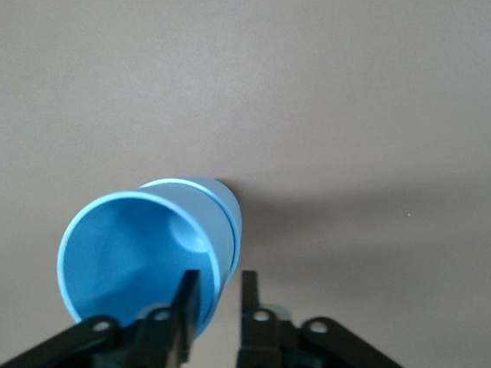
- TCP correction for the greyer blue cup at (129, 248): Left: 5.8 cm, then up: 0.7 cm.
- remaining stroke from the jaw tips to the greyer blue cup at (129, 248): 4.1 cm.
